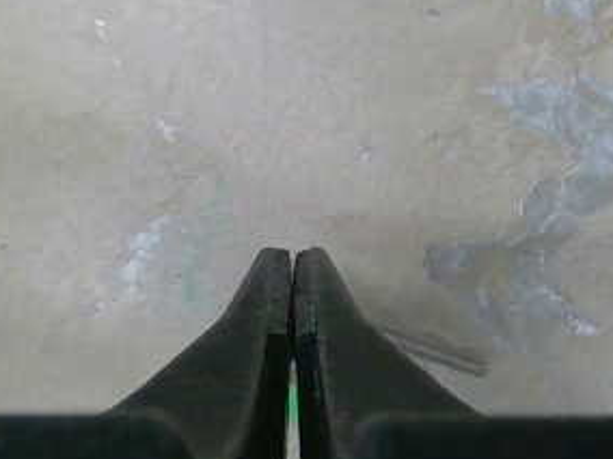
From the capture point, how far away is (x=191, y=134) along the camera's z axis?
0.190 m

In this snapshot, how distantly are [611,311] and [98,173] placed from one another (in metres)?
0.117

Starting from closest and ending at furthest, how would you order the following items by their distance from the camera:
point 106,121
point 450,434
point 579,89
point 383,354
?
point 450,434 < point 383,354 < point 579,89 < point 106,121

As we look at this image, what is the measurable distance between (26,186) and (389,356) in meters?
0.134

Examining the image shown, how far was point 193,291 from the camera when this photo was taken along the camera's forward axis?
0.650ft

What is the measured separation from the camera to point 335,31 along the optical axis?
17.6 cm

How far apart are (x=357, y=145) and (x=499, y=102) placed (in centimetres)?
3.1

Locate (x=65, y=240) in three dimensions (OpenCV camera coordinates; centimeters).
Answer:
(-5.8, 0.2, 20.3)

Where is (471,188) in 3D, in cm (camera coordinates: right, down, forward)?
(3.4, -0.9, 17.7)

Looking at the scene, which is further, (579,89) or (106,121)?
(106,121)

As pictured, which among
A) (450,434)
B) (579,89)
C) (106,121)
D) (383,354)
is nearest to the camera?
(450,434)

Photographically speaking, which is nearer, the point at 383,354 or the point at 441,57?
the point at 383,354

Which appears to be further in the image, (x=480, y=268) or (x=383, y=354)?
(x=480, y=268)

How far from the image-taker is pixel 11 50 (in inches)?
7.72

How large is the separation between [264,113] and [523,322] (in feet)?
0.233

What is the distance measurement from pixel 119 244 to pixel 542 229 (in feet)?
0.315

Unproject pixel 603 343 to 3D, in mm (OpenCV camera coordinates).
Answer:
(61, 24, 177)

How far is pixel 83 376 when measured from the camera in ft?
0.692

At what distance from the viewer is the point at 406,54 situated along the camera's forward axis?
0.570 ft

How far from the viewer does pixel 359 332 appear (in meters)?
0.104

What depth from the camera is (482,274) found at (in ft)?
0.592

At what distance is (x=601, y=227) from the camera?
17.2 cm

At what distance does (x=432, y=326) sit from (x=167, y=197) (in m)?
0.066
